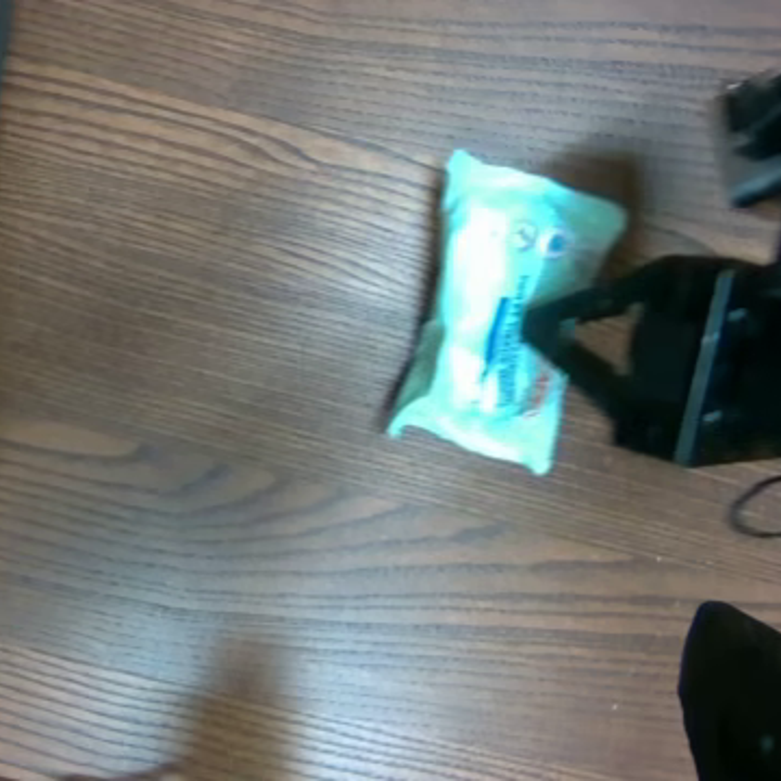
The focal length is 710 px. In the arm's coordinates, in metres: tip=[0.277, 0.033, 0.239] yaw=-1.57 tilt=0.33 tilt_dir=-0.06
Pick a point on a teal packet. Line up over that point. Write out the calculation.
Teal packet: at (530, 235)
Where the gripper would land: (288, 396)
Error right in the picture ≈ 0.104 m
Error up in the picture ≈ 0.075 m
Picture right, in the arm's axes = (cos(yaw), sin(yaw)) = (cos(-1.57), sin(-1.57)) = (0.001, -1.000)
Picture up, in the arm's axes = (-sin(yaw), cos(yaw)) = (1.000, 0.001)
Move = error right × picture right + error up × picture up = 0.104 × (0.001, -1.000) + 0.075 × (1.000, 0.001) = (0.075, -0.104) m
New position = tip + move = (0.277, 0.033) + (0.075, -0.104) = (0.352, -0.071) m
Distance to move = √(0.075² + (-0.104)²) = 0.128 m
Lined up before moving (within 0.02 m)? 0.128 ≥ 0.02, so no
